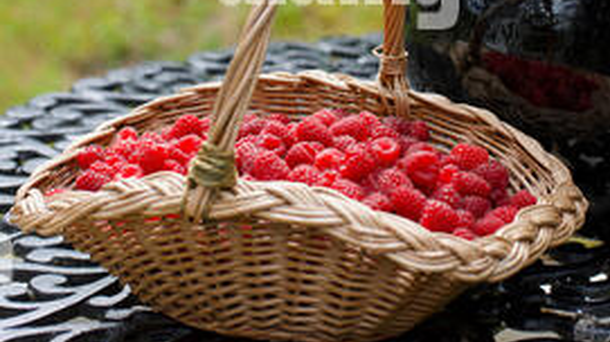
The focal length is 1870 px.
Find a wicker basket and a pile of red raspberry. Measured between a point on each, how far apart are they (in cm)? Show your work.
Wicker basket: pixel (298, 223), depth ≈ 104.2 cm
Pile of red raspberry: pixel (336, 163), depth ≈ 115.5 cm
Difference across the image ≈ 3.2 cm
Depth difference = 115.5 − 104.2 = 11.3 cm
Total distance = √(difference across the image² + depth difference²) = √(3.2² + 11.3²) = 11.7 cm
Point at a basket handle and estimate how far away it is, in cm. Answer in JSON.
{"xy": [262, 14], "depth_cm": 107.2}
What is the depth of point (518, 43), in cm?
123.9
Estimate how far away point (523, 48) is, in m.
1.237
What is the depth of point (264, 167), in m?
1.145
